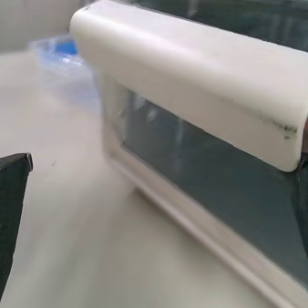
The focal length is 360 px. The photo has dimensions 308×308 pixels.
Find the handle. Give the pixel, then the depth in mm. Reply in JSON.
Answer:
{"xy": [218, 79], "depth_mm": 100}

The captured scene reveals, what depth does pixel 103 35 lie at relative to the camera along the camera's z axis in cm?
14.5

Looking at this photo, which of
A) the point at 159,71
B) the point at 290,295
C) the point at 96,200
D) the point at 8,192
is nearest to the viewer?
the point at 8,192

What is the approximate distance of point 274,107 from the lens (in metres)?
0.09

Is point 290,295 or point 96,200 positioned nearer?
point 290,295

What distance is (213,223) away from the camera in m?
0.22

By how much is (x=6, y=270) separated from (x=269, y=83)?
7.6cm

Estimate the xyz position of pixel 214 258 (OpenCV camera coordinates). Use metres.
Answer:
(0.043, 0.075, 0.263)

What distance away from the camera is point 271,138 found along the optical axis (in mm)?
92

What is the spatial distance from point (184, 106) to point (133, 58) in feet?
0.09

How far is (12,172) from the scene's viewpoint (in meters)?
0.09

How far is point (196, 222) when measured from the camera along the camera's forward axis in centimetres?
23.3

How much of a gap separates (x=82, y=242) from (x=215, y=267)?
0.10 meters

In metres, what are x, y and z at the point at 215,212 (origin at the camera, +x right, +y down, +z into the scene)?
(0.039, 0.036, 0.231)

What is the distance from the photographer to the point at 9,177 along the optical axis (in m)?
0.08

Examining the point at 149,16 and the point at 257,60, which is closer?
the point at 257,60

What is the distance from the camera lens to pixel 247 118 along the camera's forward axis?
0.311 feet
